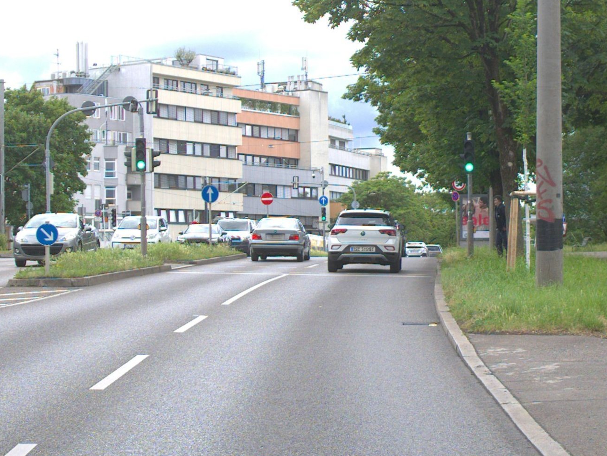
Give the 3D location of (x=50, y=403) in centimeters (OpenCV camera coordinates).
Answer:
(-192, 132, 1208)

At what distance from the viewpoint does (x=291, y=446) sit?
10.2 meters

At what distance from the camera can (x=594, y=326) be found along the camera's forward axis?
18580 mm

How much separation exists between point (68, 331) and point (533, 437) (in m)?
9.17

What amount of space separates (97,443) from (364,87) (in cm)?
3623

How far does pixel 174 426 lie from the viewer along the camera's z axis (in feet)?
36.4

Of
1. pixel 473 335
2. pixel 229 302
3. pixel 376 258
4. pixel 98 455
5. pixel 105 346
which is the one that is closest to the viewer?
pixel 98 455

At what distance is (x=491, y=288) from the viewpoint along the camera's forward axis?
24.5m

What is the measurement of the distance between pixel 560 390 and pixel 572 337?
16.0ft

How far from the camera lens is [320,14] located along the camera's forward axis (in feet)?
107

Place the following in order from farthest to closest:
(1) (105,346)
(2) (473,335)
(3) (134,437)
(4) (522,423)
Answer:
1. (2) (473,335)
2. (1) (105,346)
3. (4) (522,423)
4. (3) (134,437)

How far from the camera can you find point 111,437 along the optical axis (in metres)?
10.4

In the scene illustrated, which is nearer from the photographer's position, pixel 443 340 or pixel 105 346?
pixel 105 346

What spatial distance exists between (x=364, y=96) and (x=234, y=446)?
36084mm

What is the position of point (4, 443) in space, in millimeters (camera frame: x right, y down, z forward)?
(-1869, 1340, 9979)

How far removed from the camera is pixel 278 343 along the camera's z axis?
17.9 m

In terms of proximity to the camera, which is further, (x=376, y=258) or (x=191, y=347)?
(x=376, y=258)

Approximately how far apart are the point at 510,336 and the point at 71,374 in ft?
19.3

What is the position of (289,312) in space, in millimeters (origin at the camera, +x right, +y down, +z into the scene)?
(-197, 1209, 23055)

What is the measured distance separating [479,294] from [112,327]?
662cm

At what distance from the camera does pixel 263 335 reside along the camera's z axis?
18.8m

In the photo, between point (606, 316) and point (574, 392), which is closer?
point (574, 392)

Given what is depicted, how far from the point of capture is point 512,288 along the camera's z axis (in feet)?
78.8
